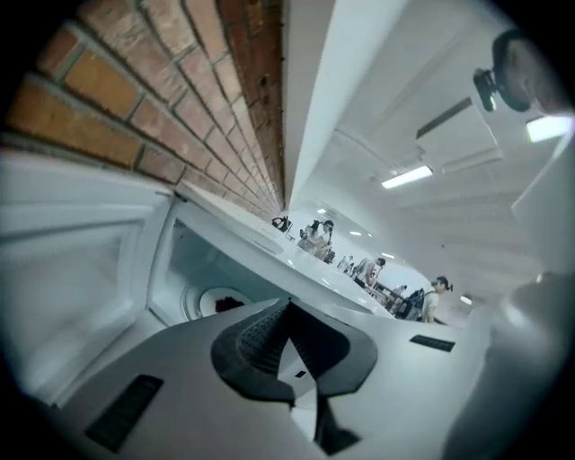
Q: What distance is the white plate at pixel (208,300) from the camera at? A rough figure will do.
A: 28 centimeters
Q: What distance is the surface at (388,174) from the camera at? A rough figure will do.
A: 228 centimeters
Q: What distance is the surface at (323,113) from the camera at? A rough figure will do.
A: 56 centimeters
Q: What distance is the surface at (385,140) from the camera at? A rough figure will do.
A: 167 centimeters
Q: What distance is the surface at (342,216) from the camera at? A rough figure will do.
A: 440 centimeters
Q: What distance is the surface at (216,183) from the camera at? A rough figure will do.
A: 43 centimeters
